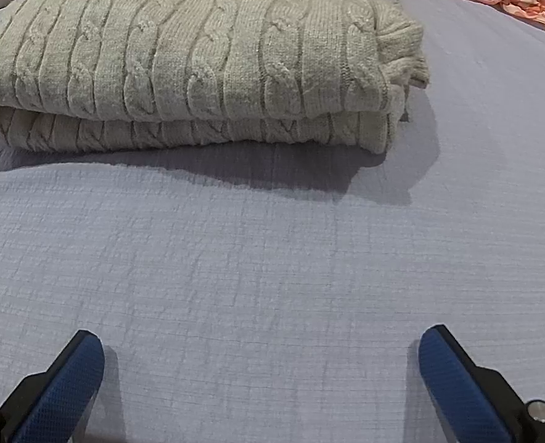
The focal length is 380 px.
1. From the camera, how far is the sweater at pixel column 188, row 52? Use mm. If something is missing from the image, reply "can't see it".
Maybe 119 millimetres.
